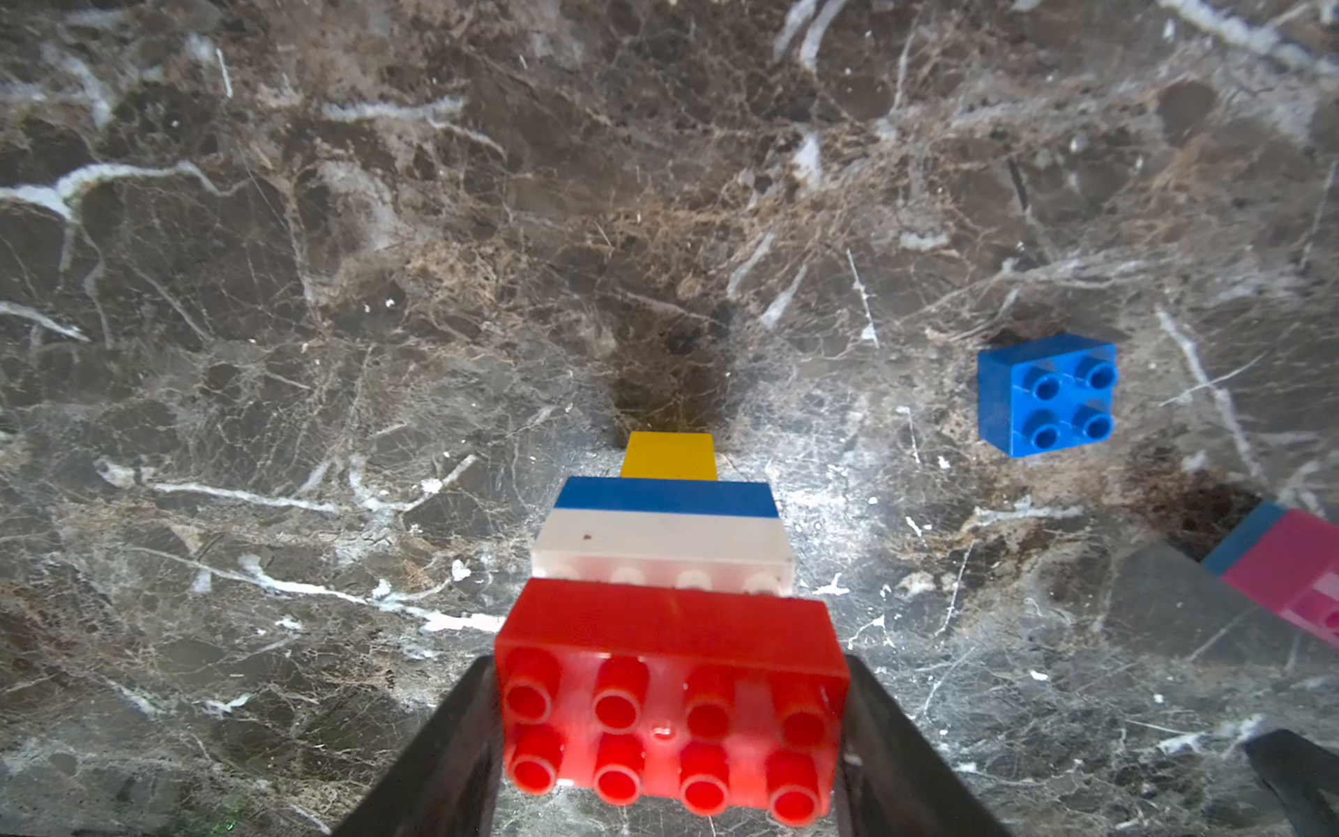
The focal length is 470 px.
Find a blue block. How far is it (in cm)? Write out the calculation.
Location: (1043, 381)
Edge pixels: (1038, 341), (1059, 449)
Size in pixels = sqrt((1059 - 1038)**2 + (449 - 341)**2) = 110 px
Physical size ~ 3.5 cm
Depth = focal length * physical size / size in pixels = 470 * 3.5 / 110 = 15.0 cm
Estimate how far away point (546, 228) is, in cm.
16.3
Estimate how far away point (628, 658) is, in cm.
8.2
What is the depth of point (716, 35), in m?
0.143
